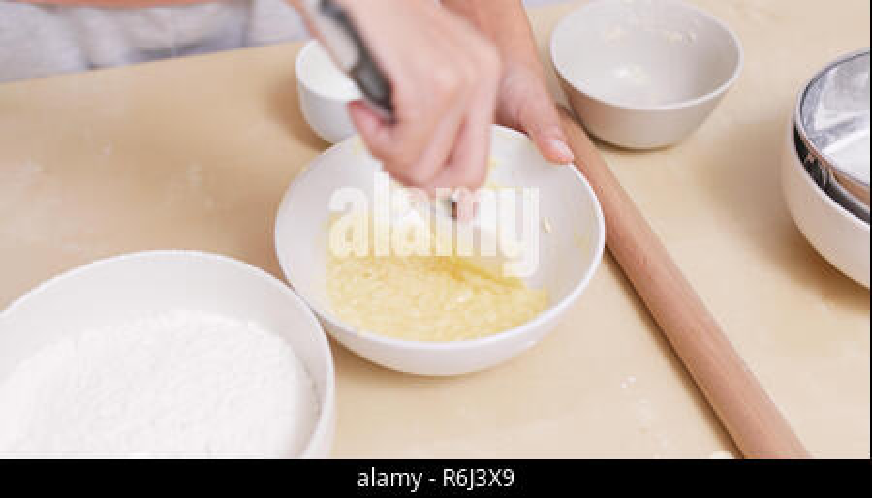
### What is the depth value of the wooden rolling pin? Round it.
0.75m

